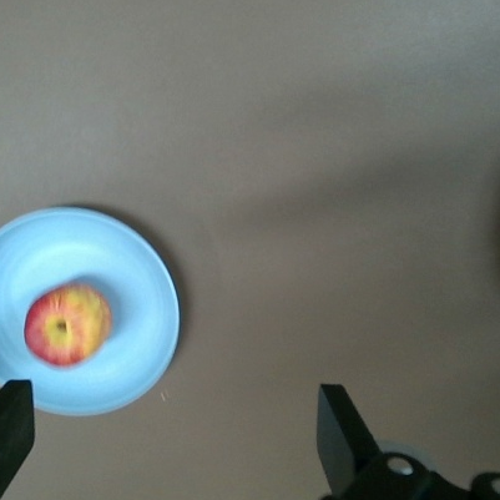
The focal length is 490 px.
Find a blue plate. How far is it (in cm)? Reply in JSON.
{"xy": [51, 248], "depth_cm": 44.5}
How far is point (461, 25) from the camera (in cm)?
41.0
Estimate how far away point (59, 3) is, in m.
0.408
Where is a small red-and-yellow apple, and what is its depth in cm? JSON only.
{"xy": [69, 323], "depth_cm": 40.2}
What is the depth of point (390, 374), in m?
0.479
